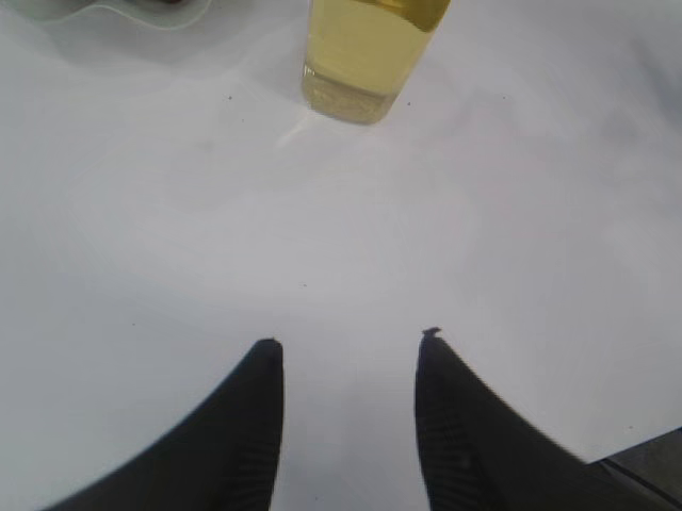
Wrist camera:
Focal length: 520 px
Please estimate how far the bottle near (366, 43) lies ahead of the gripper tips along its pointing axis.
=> around 166 mm
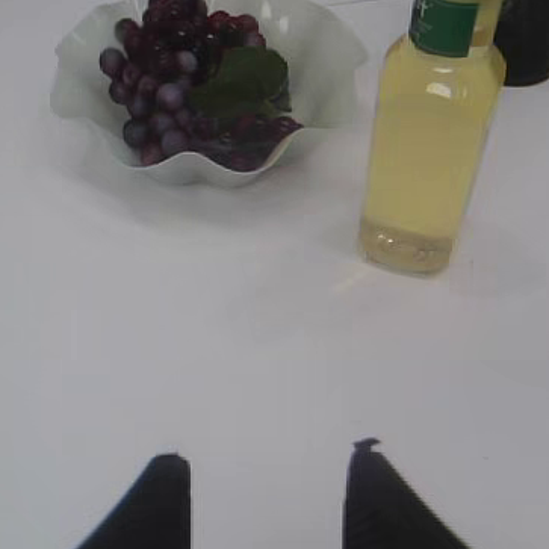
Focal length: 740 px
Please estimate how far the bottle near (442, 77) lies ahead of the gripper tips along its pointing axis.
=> around 275 mm
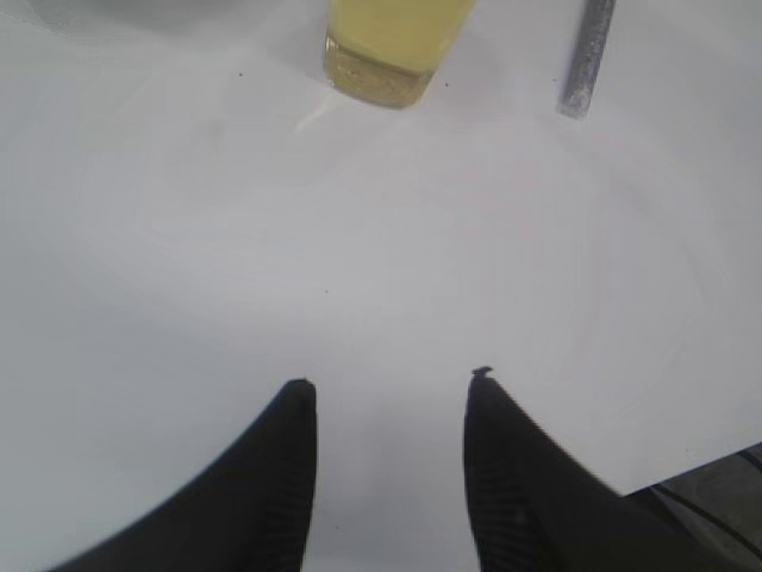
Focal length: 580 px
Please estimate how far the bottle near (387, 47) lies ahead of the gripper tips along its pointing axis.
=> around 194 mm
